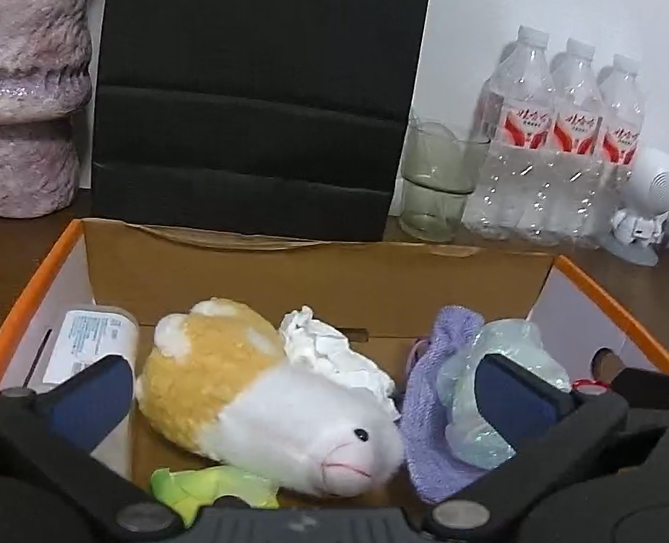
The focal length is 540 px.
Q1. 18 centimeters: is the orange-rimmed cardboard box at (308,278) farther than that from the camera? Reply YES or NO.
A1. YES

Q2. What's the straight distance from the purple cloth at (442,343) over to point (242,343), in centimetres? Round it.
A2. 12 centimeters

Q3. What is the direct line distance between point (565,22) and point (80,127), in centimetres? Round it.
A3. 52 centimeters

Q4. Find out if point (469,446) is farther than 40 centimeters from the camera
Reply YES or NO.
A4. NO

